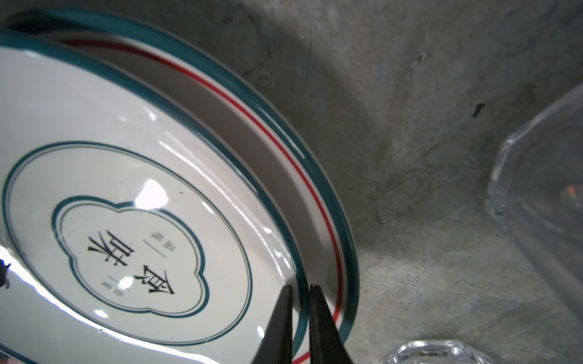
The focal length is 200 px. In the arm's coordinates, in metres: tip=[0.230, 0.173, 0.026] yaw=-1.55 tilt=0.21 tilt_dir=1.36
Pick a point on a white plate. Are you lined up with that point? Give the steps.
White plate: at (148, 248)
Where the gripper would land: (305, 260)
Offset right in the image ≈ -0.080 m
Offset up in the image ≈ 0.011 m
Image right, in the arm's axes = (cos(yaw), sin(yaw)) = (cos(-1.55), sin(-1.55)) = (0.021, -1.000)
Image up, in the arm's axes = (-sin(yaw), cos(yaw)) = (1.000, 0.021)
Move = offset right × image right + offset up × image up = -0.080 × (0.021, -1.000) + 0.011 × (1.000, 0.021) = (0.009, 0.080) m
New position = tip + move = (0.230, 0.173) + (0.009, 0.080) = (0.239, 0.253) m
Length of the move = √(0.009² + 0.080²) = 0.081 m
Lined up (within 0.02 m)? 0.081 ≥ 0.02, so no
